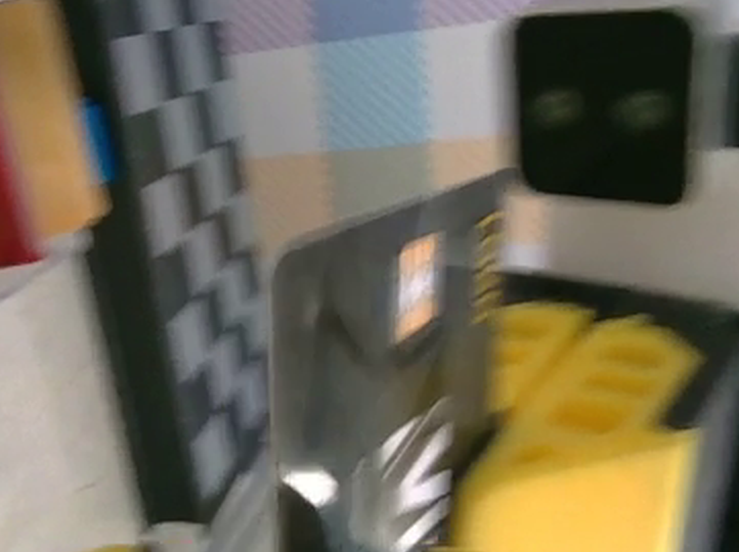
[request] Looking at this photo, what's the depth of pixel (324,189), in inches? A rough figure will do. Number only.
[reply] 27
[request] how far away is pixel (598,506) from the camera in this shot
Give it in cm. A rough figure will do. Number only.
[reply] 12
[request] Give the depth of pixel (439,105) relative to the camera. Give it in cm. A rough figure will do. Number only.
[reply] 66
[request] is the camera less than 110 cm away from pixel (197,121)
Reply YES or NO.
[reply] YES
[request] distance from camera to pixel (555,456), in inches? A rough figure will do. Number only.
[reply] 5
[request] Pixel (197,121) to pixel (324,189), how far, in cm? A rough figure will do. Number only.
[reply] 20
